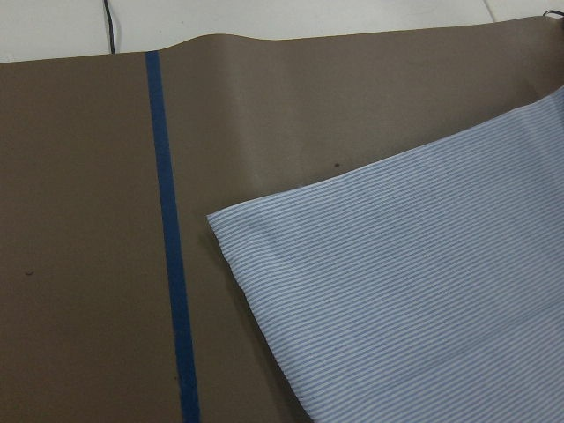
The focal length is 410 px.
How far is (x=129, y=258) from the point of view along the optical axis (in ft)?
0.841

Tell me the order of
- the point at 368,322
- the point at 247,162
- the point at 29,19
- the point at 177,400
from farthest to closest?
the point at 29,19
the point at 247,162
the point at 368,322
the point at 177,400

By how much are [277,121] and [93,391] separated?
0.209 metres

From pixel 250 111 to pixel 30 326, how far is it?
198mm

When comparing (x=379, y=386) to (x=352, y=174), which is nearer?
(x=379, y=386)

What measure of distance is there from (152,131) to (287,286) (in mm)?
145

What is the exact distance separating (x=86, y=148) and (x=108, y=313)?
114 mm

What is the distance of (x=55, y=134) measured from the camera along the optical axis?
28.1 centimetres

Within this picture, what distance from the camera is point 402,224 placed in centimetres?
28.0

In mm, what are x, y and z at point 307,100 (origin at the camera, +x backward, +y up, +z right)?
(-311, 87, 19)

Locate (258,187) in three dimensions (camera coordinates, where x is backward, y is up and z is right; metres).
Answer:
(-0.281, 0.018, -0.016)

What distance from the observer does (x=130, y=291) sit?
9.83 inches

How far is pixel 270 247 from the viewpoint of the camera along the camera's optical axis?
0.874ft

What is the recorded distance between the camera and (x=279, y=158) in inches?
11.48

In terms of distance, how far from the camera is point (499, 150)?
1.012 feet

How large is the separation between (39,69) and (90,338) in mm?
200

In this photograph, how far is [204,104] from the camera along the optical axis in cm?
30.0

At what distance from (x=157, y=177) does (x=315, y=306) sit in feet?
0.444

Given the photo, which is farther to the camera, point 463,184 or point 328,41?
point 328,41

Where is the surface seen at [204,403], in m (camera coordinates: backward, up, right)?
(-0.230, -0.106, -0.044)

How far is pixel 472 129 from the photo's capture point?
0.312 metres

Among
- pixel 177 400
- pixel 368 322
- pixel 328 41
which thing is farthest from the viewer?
pixel 328 41

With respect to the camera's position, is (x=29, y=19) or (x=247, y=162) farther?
(x=29, y=19)
